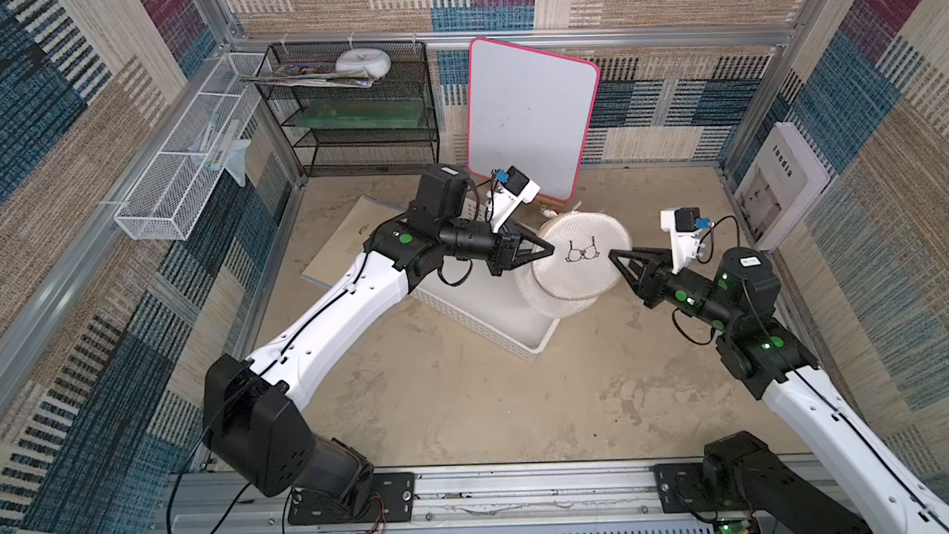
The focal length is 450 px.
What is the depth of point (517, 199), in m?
0.633
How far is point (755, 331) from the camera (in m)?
0.591
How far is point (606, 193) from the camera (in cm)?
119.9
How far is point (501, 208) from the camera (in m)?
0.644
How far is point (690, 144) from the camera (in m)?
1.227
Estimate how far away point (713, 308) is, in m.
0.610
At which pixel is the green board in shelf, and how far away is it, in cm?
(315, 114), 100.5 cm
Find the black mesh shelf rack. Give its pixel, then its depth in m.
(348, 112), 0.998 m
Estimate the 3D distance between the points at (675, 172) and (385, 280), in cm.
96.0
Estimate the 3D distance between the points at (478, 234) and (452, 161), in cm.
64.6
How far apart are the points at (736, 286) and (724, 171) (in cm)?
80.0
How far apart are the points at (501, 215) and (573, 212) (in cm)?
12.0
